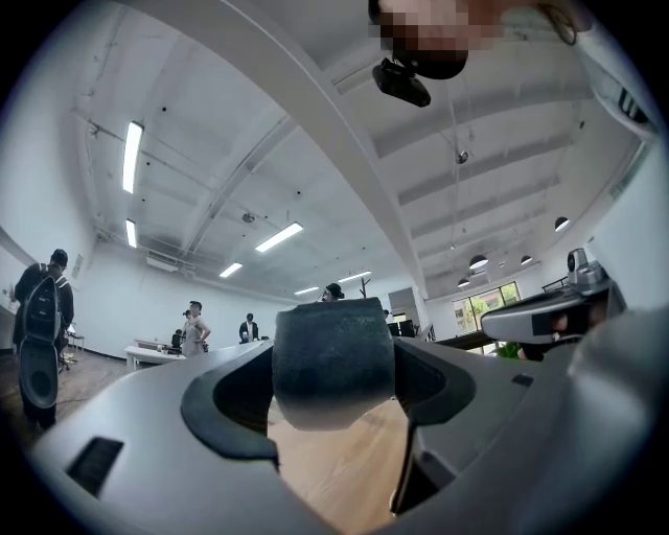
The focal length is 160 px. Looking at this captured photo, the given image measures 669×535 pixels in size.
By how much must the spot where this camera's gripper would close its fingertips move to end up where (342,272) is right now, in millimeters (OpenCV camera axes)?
(403, 265, 6237)

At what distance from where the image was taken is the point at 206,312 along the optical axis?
3973mm

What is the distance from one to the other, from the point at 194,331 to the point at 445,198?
5645 millimetres

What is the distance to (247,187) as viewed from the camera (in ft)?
8.035

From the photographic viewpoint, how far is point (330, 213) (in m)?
3.381

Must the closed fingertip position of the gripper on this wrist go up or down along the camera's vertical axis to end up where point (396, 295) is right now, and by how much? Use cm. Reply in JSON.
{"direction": "down", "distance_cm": 103.6}

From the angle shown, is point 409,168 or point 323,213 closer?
point 409,168

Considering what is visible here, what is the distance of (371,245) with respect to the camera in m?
4.750

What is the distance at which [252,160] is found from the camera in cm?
193.2

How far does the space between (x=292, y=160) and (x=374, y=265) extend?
15.979 feet

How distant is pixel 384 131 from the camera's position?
187.0 cm

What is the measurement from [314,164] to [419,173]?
206.8 centimetres

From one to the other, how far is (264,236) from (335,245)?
1.947 m

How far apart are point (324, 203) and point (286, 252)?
7.008ft

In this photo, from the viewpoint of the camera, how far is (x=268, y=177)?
2345 mm

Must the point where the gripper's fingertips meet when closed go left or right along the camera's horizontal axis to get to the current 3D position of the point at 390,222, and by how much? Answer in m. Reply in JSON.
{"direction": "right", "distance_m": 0.591}

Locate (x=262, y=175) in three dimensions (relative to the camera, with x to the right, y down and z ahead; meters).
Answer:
(-1.147, -1.485, 2.290)

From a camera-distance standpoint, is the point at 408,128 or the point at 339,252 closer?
the point at 408,128

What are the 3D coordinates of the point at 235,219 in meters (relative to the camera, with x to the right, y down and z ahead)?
(-2.131, -0.984, 3.107)

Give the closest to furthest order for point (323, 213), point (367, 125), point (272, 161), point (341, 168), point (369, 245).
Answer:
point (341, 168) → point (367, 125) → point (272, 161) → point (323, 213) → point (369, 245)

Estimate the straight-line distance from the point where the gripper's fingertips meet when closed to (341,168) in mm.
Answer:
1106

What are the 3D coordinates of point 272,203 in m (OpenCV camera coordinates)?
(-1.184, -1.213, 2.900)

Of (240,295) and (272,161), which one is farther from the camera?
(240,295)

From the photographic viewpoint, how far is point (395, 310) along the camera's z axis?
5.123 metres

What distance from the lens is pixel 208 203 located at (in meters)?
2.410

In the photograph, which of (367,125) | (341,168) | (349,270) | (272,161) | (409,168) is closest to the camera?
(341,168)

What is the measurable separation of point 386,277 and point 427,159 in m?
4.201
